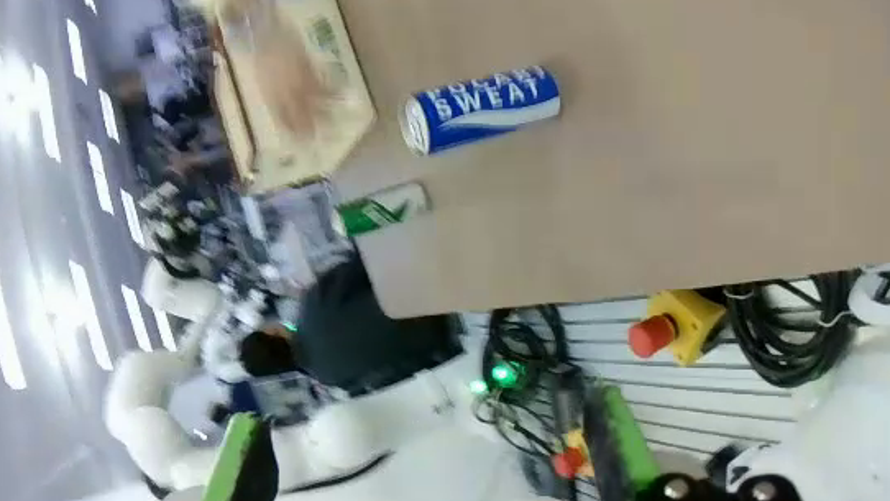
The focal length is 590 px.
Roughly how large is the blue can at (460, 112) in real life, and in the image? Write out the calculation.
True size ≈ 13.9 cm
Edges: (403, 129), (556, 86)
Size in pixels = sqrt((556 - 403)^2 + (129 - 86)^2) = 159 px
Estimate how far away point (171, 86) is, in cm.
595.7
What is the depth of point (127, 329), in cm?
530.3
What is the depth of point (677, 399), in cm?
68.8
